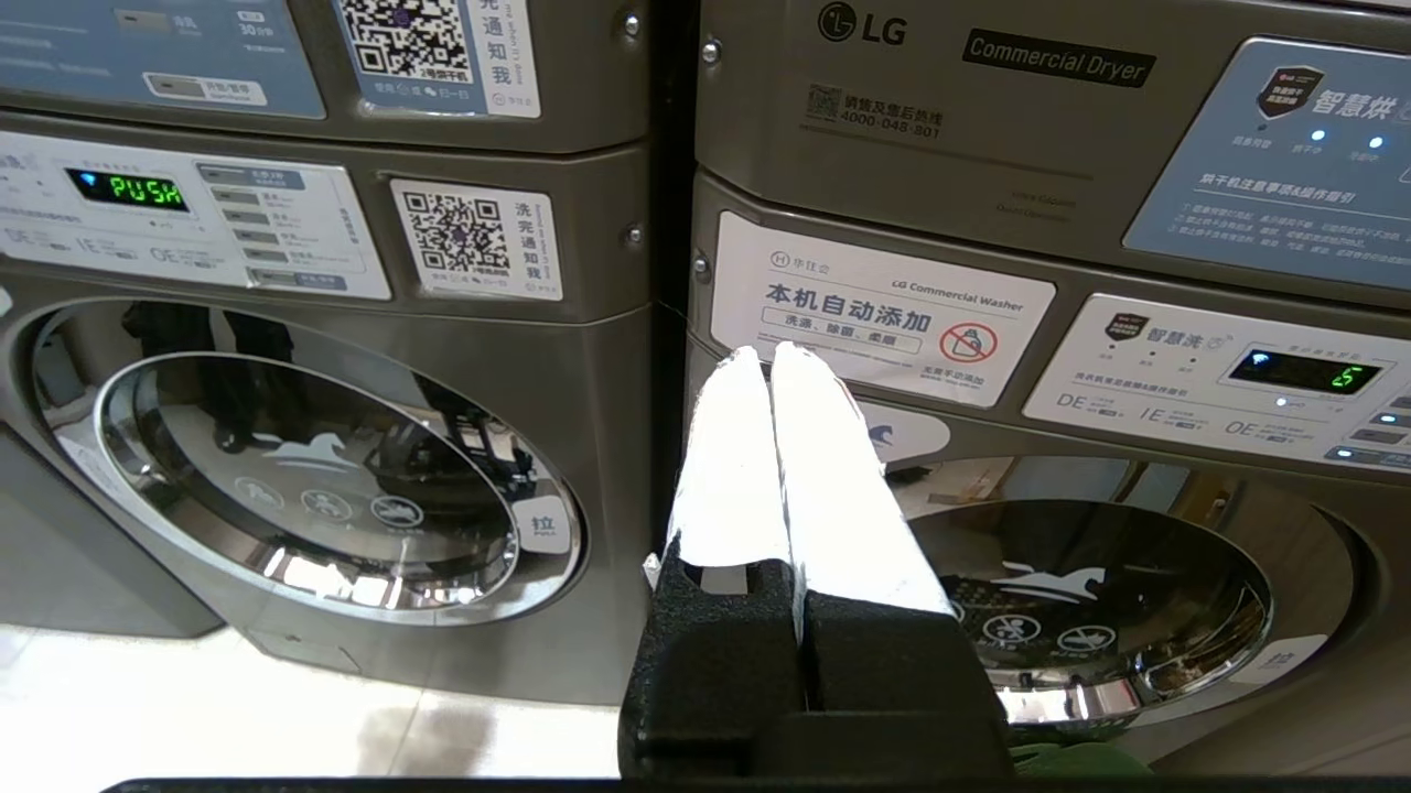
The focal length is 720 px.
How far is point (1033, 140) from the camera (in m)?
0.332
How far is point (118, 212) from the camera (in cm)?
46.0
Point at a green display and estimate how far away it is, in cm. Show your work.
Position in the image: (115, 188)
Edges: (73, 184), (182, 195)
Apparent span = sqrt((182 - 73)^2 + (195 - 184)^2) = 110 px
Actual span ≈ 6.9 cm
Depth = focal length * actual span / apparent span = 720 * 6.9 / 110 = 45.2 cm
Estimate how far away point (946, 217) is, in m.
0.371
